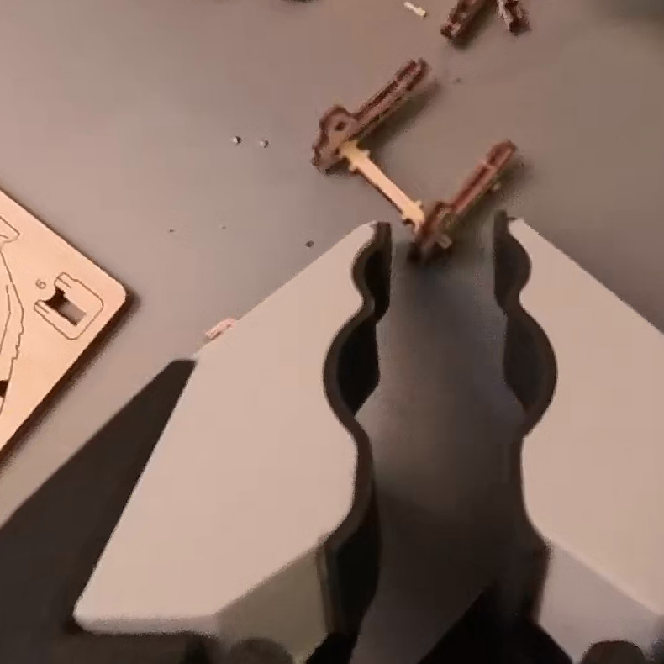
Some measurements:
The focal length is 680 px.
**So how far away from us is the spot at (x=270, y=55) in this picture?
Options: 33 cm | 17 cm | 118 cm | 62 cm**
17 cm

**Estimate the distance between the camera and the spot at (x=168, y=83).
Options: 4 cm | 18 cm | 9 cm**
18 cm

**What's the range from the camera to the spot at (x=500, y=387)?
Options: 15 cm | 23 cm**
15 cm

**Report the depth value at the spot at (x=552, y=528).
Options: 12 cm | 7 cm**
7 cm

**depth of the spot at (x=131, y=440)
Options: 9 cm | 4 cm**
9 cm

